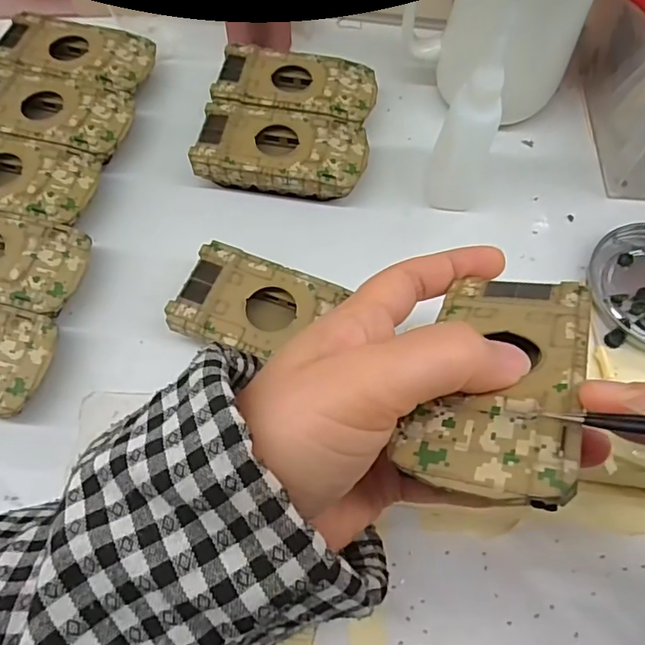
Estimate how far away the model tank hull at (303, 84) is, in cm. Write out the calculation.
Endpoints: (220, 69), (377, 94)
Real size ≈ 10.0 cm
Size in the image = √((377 - 220)² + (94 - 69)²) = 159 px
Focal length ≈ 530 px
Distance from the camera = focal length · real size / size in the image = 530 · 10.0 / 159 = 33.3 cm
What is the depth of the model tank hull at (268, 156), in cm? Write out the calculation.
Endpoints: (197, 139), (366, 165)
Real size ≈ 10.1 cm
Size in the image = √((366 - 197)² + (165 - 139)²) = 171 px
Distance from the camera = focal length · real size / size in the image = 530 · 10.1 / 171 = 31.3 cm
